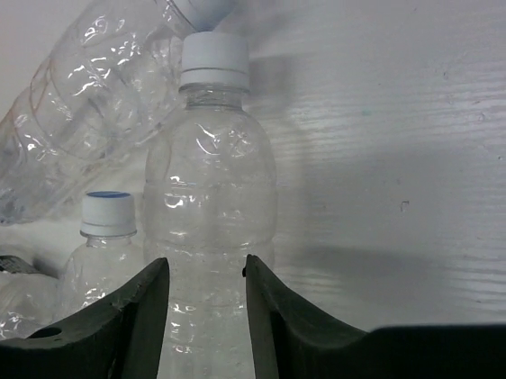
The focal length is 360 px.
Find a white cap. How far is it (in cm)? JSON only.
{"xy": [108, 212], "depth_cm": 19.4}
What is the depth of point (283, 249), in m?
0.187
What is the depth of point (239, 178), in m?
0.153
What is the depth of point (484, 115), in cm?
13.6
